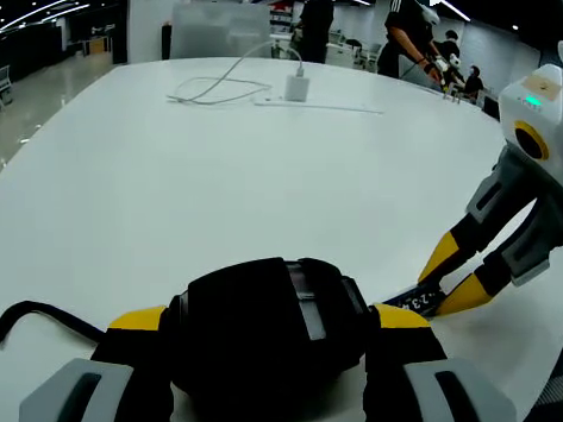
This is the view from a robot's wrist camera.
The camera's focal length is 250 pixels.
Tell me which of pixel (x=113, y=102) and pixel (x=444, y=130) sits nearer to the lens. Answer: Should be pixel (x=113, y=102).
Need depth of pixel (x=331, y=54) from the camera. Answer: Looks like 2.726 m.
Length of the straight line joining pixel (x=394, y=238) and pixel (x=113, y=102)? Answer: The distance is about 0.548 m.
quick check: pixel (x=394, y=238) or pixel (x=148, y=230) closer to cam? Answer: Pixel (x=148, y=230) is in front.
what is distance of pixel (x=194, y=219) to the camera Answer: It's roughly 0.208 m from the lens.
Estimate the camera's range to pixel (x=421, y=137). Answer: Close to 0.458 m.
Please determine how far apart pixel (x=421, y=137) and pixel (x=331, y=54) are. Answer: roughly 2.946 m
